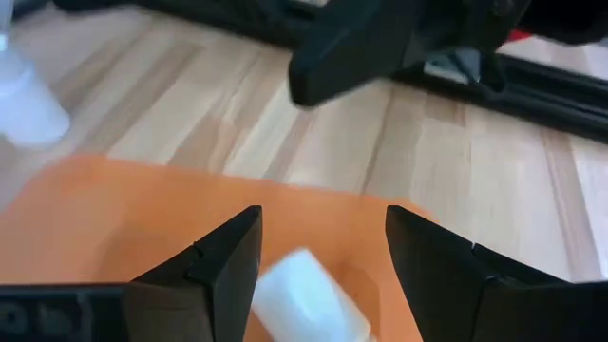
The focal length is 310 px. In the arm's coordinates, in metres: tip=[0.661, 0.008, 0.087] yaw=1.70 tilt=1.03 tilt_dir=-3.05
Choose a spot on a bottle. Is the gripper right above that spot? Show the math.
Bottle: pixel (306, 306)
Going straight down, the gripper lands at: (317, 272)
Offset right in the picture ~ -0.005 m
Offset up in the picture ~ -0.015 m
Picture right, in the arm's axes = (cos(yaw), sin(yaw)) = (cos(1.70), sin(1.70)) = (-0.129, 0.992)
Picture up, in the arm's axes = (-sin(yaw), cos(yaw)) = (-0.992, -0.129)
Move = offset right * picture right + offset up * picture up = -0.005 * (-0.129, 0.992) + (-0.015) * (-0.992, -0.129) = (0.016, -0.003) m
Goal = tip + move = (0.661, 0.008) + (0.016, -0.003) = (0.677, 0.005) m
Length of the move = sqrt(0.016**2 + (-0.003)**2) = 0.016 m
Lined up (within 0.02 m)? 0.016 < 0.02, so yes
